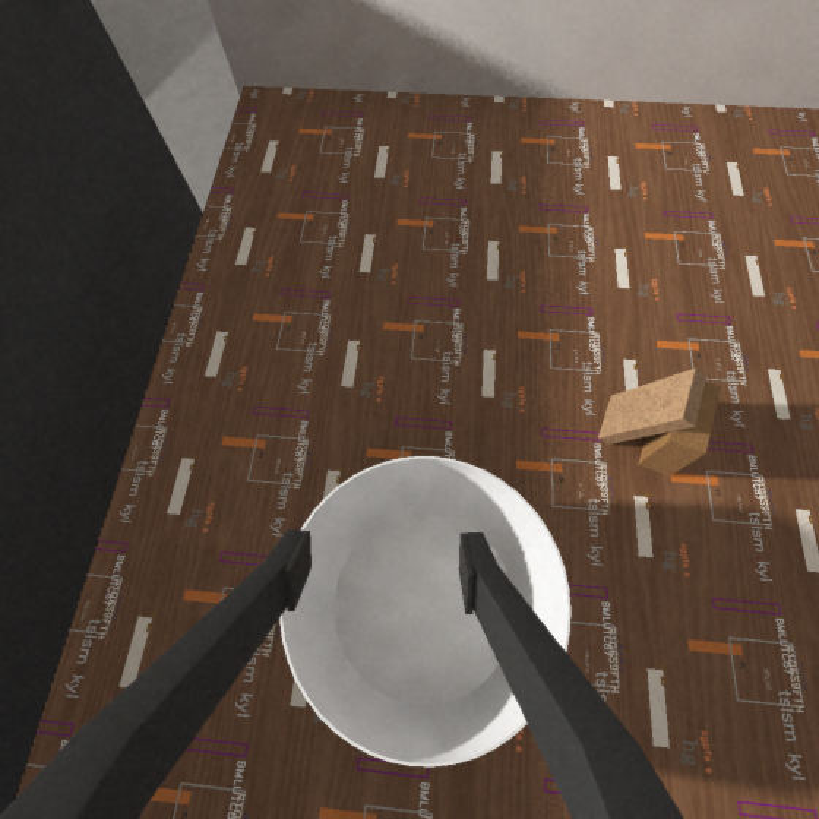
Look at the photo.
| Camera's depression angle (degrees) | 67 |
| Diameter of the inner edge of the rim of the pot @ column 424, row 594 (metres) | 0.20 |
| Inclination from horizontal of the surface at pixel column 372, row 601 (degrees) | 0 |
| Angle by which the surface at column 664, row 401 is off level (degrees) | 66 |
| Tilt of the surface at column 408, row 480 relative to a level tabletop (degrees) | 84 |
